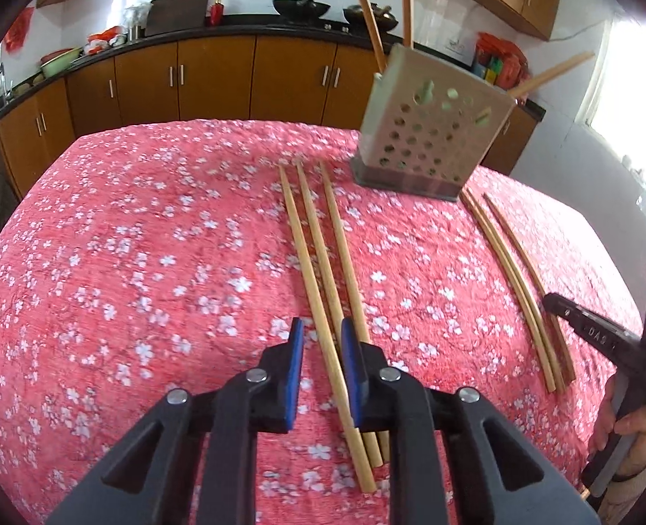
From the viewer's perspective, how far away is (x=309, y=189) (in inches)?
8.75

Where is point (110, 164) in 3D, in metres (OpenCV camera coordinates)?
(-0.248, -0.115, 0.213)

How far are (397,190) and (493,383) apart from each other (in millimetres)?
203

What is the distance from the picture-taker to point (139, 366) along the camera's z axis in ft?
0.360

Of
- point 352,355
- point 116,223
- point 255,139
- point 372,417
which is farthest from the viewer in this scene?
point 255,139

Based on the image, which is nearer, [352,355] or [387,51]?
[352,355]

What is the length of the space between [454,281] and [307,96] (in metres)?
1.273

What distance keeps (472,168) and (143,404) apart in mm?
343

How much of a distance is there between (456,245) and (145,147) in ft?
1.198

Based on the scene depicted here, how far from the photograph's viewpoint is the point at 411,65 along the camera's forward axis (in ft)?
0.496

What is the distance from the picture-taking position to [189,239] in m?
0.171

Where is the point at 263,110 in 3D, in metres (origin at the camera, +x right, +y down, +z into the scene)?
(-0.305, -0.775, 1.150)

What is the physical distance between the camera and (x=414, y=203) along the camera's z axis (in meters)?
0.253

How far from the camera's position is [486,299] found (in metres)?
0.187

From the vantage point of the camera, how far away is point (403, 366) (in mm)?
142

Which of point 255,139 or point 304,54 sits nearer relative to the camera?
point 255,139

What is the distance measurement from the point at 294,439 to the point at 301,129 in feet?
1.107

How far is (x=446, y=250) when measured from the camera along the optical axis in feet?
0.706

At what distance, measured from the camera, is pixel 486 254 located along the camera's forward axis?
0.226m

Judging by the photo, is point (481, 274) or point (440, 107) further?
point (481, 274)

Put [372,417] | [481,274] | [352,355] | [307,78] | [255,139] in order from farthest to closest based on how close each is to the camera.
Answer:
[307,78], [255,139], [481,274], [352,355], [372,417]

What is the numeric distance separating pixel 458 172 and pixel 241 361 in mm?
268

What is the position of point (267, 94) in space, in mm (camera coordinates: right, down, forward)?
(-275, -836, 1080)
